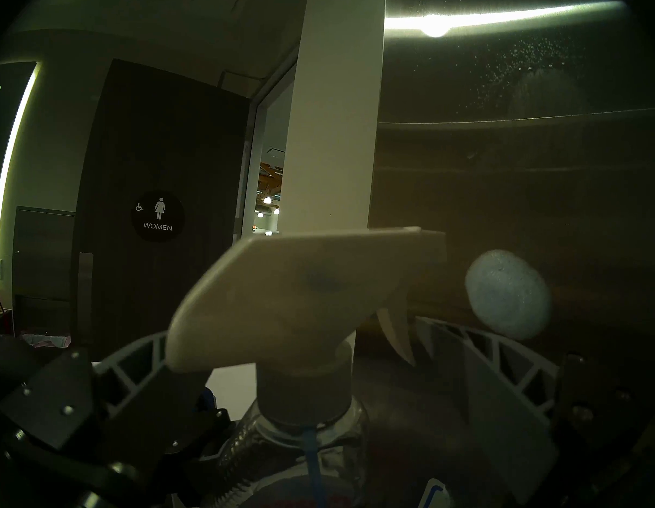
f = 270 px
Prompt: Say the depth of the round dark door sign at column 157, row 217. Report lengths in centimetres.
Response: 143.5

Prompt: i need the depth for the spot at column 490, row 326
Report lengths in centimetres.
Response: 11.6

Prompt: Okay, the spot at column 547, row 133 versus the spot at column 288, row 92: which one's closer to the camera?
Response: spot at column 547, row 133

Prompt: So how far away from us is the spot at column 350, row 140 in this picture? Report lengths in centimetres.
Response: 31.2

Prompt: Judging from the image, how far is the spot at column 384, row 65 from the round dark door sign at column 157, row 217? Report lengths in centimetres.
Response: 161.8

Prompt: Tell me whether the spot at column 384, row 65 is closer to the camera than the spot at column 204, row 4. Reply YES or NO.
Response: YES

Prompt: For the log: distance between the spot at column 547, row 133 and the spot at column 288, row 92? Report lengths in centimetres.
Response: 202.7

